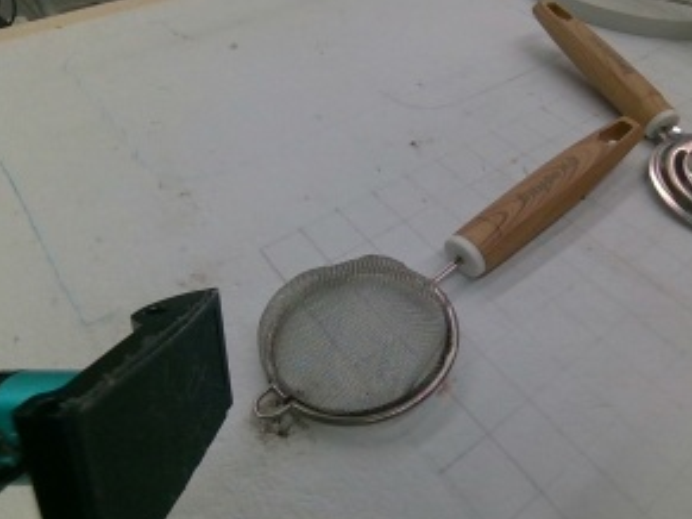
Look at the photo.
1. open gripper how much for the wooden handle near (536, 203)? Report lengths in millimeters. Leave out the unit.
21
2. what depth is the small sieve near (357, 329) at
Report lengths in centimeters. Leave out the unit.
19.5
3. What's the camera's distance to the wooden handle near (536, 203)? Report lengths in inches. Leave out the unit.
8.4
